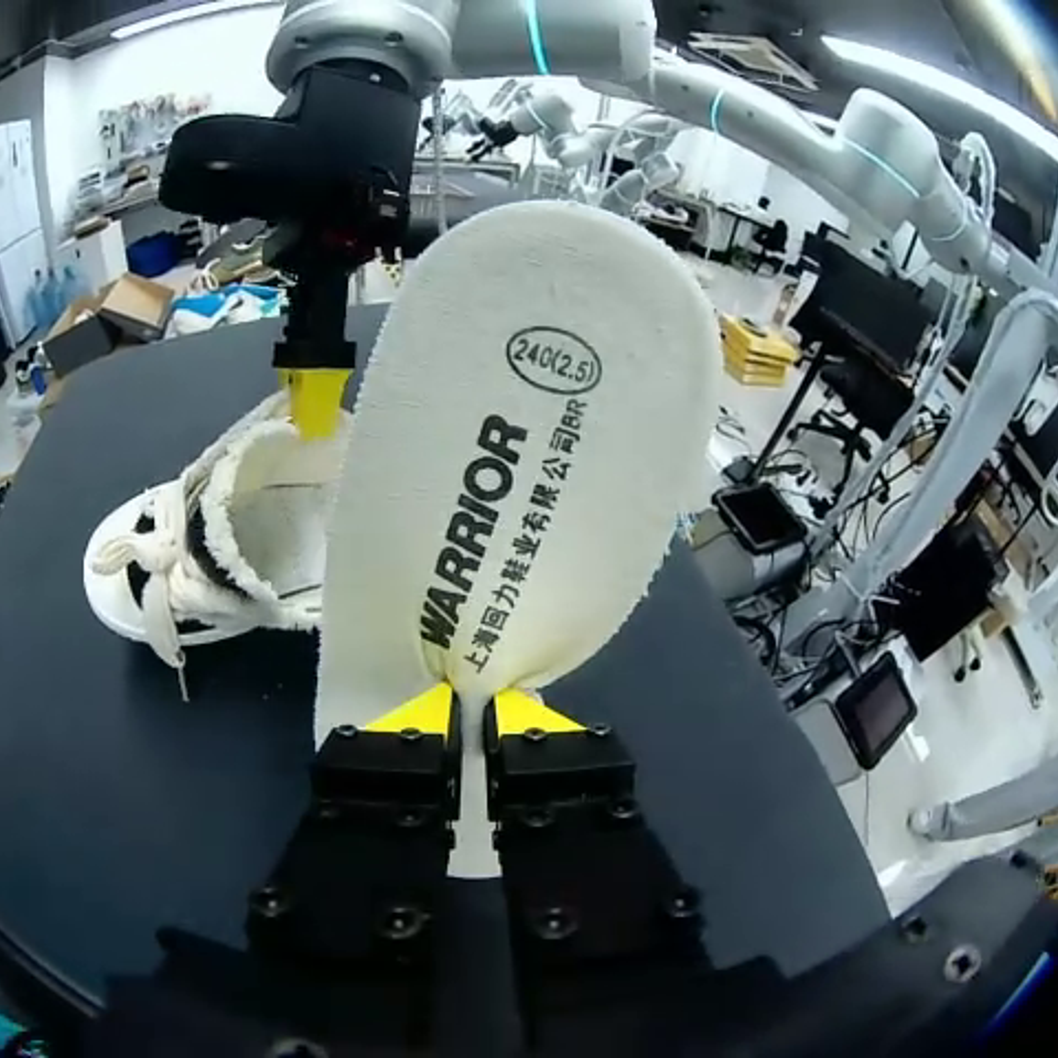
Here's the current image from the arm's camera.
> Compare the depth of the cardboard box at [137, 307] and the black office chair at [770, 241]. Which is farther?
The black office chair
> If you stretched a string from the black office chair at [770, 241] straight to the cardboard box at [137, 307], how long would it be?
6.349 meters
